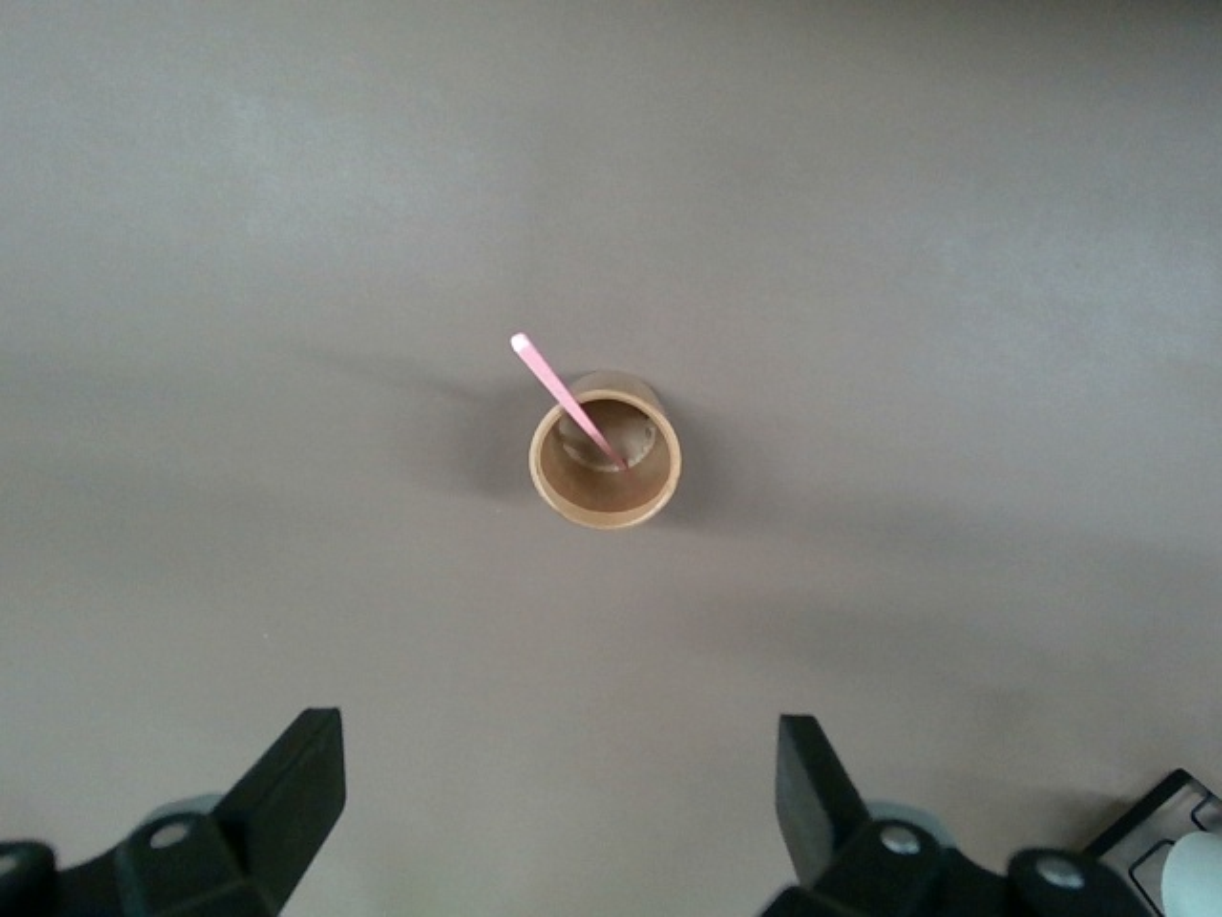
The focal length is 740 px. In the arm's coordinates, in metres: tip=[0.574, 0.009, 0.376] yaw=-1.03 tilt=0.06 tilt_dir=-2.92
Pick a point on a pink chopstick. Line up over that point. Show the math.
Pink chopstick: at (564, 398)
Spot straight below the gripper: (605, 454)
Gap right in the image ≈ -0.018 m
Gap up in the image ≈ 0.052 m
Image right, in the arm's axes = (cos(yaw), sin(yaw)) = (cos(-1.03), sin(-1.03)) = (0.515, -0.857)
Image up, in the arm's axes = (-sin(yaw), cos(yaw)) = (0.857, 0.515)
Move = gap right × image right + gap up × image up = -0.018 × (0.515, -0.857) + 0.052 × (0.857, 0.515) = (0.035, 0.042) m
New position = tip + move = (0.574, 0.009) + (0.035, 0.042) = (0.609, 0.051) m
Distance to move = √(0.035² + 0.042²) = 0.055 m
Lined up already (within 0.02 m)? 0.055 ≥ 0.02, so no
